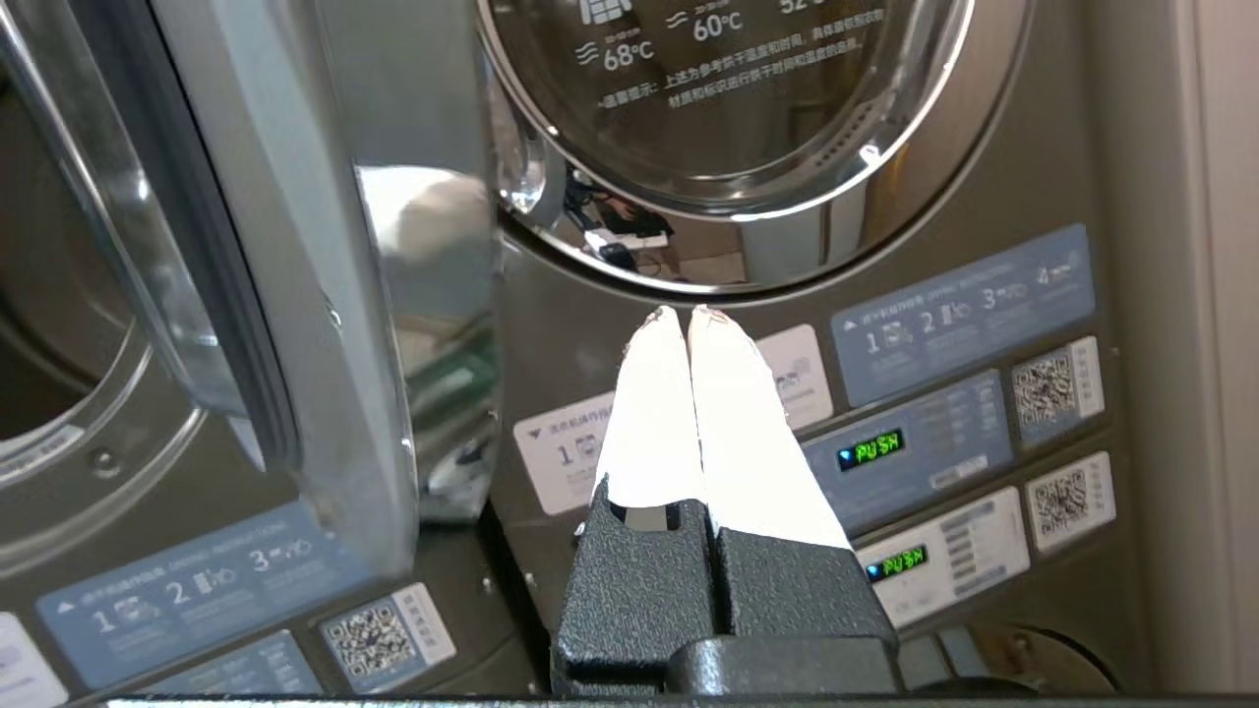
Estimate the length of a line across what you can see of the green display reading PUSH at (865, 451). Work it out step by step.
Real size: about 7.3 cm
Edge pixels: (838, 461), (903, 438)
Size in the image = sqrt((903 - 838)^2 + (461 - 438)^2) = 69 px
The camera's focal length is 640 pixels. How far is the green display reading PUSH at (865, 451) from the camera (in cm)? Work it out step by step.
Depth = focal length * real size / size in the image = 640 * 7.3 / 69 = 67.7 cm
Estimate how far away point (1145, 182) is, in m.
0.637
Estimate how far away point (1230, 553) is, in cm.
74.5
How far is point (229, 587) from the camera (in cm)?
56.2
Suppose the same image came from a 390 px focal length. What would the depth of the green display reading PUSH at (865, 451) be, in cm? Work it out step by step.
Depth = focal length * real size / size in the image = 390 * 7.3 / 69 = 41.3 cm
